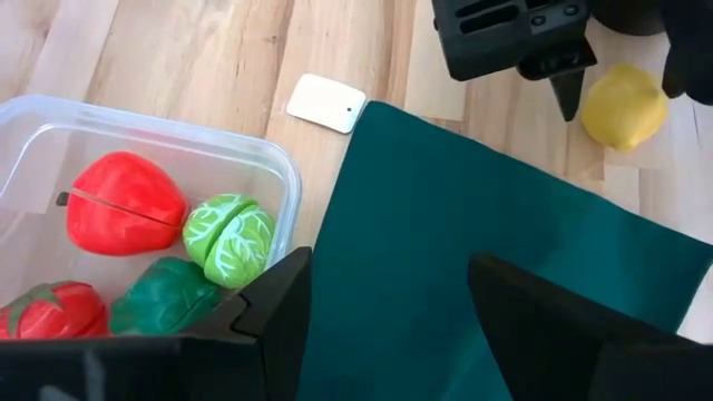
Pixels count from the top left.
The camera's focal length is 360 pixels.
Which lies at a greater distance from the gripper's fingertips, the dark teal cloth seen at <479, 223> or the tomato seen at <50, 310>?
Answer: the tomato
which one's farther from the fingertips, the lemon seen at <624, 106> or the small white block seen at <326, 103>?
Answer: the lemon
